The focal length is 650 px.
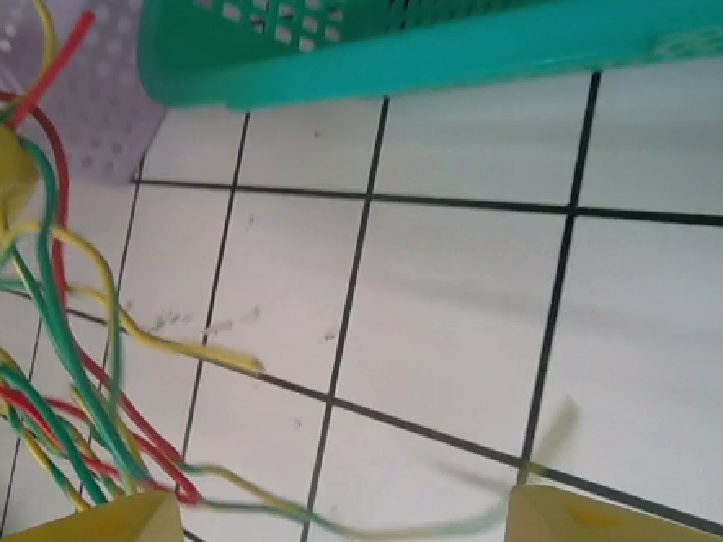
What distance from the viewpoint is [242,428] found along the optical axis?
345 mm

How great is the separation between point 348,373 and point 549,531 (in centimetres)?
23.3

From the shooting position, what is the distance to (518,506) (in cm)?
8.7

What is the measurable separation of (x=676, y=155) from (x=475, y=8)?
0.365ft

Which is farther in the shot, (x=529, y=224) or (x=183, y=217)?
(x=183, y=217)

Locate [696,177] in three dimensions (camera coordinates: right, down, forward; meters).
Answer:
(0.116, -0.033, 0.230)

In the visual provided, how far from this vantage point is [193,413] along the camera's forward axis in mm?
370

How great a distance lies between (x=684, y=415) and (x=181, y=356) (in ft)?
0.890

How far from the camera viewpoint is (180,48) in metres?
0.262

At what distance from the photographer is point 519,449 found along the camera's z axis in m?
0.253

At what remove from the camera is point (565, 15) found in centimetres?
15.3

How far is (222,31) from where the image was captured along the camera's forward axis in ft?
0.905

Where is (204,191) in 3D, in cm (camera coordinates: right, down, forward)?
(-9.6, -4.8, 39.0)

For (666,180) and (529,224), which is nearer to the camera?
(666,180)

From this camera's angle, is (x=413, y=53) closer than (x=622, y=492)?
Yes

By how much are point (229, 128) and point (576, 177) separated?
0.214m

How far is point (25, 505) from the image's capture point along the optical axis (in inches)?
18.54

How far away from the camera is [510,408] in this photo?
0.257 m

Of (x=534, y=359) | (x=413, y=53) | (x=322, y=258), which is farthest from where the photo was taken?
(x=322, y=258)

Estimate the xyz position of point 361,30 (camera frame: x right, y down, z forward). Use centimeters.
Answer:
(0.0, -11.9, 32.1)

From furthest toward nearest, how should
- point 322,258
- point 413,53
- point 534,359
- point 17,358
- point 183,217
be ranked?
point 17,358
point 183,217
point 322,258
point 534,359
point 413,53

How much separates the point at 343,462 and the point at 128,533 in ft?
0.774

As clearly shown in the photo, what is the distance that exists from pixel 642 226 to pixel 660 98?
47 millimetres
